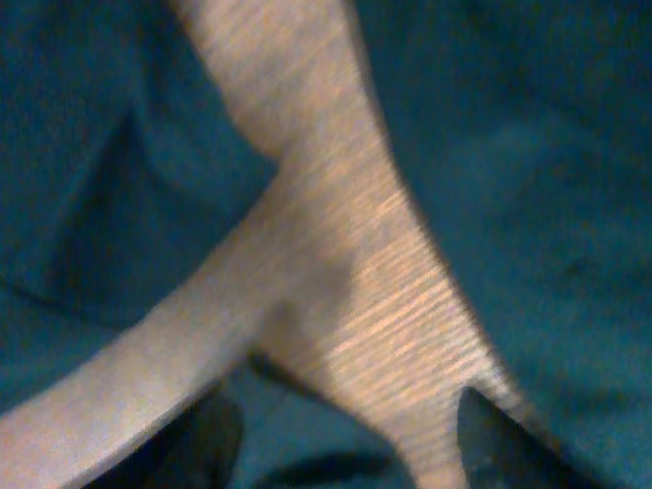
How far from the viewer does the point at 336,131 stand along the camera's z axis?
0.463ft

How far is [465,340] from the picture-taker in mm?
139

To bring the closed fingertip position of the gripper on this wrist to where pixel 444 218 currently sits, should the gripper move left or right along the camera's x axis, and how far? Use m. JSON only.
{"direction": "right", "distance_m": 0.032}

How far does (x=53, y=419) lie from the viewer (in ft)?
0.593

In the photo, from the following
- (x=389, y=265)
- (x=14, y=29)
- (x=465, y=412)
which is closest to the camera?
(x=465, y=412)

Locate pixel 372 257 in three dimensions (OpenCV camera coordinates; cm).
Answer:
(1.5, 0.4, 14.3)

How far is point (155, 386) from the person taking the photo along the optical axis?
0.168m

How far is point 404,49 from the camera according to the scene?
13.0cm

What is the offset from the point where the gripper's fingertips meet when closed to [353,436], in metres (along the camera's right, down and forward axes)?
(0.005, 0.032, 0.057)

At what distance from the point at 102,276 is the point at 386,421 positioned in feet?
0.379

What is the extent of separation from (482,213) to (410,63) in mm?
50

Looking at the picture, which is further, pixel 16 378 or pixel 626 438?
pixel 16 378

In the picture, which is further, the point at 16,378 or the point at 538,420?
the point at 16,378

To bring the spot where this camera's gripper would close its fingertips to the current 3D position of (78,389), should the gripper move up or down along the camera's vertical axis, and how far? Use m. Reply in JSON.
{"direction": "down", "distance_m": 0.022}

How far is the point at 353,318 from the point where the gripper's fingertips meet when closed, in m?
0.053

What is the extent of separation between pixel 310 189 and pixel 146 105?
0.066 meters

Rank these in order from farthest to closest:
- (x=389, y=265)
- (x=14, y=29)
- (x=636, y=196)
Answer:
(x=14, y=29)
(x=389, y=265)
(x=636, y=196)

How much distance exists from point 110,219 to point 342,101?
9.4cm

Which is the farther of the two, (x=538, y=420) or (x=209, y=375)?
(x=209, y=375)

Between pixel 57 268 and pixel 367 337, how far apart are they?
120 mm

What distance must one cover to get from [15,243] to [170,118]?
0.082 meters

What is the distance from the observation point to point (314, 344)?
15.1 centimetres

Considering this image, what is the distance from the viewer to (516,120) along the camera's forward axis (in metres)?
0.122

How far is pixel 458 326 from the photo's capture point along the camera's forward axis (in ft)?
0.455

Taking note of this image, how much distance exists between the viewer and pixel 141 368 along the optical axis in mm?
168

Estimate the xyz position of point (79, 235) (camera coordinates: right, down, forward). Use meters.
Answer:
(-0.092, -0.003, 0.168)

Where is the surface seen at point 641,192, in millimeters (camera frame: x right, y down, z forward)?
(86, -14, 115)
